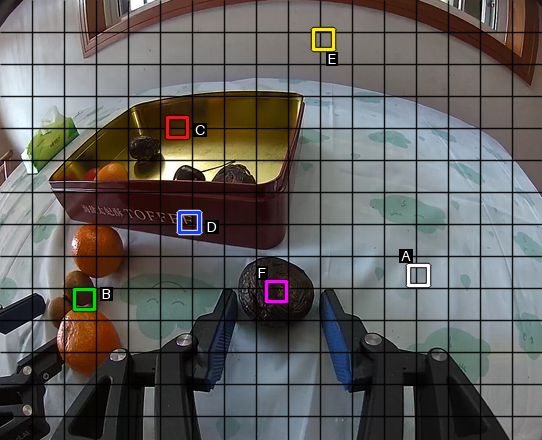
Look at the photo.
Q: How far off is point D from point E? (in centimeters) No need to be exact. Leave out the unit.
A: 57
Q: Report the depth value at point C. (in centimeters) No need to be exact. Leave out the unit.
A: 29
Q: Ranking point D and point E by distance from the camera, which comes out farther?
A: point E
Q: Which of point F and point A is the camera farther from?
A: point A
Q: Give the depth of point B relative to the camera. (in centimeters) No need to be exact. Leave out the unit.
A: 11
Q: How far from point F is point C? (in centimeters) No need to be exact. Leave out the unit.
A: 28
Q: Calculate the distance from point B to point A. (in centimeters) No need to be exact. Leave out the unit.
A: 23
